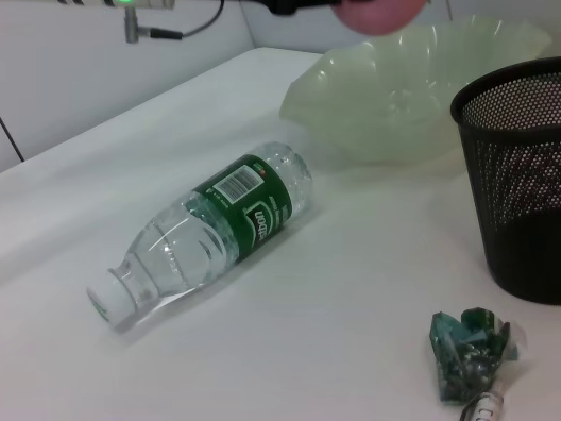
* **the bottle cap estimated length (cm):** 3
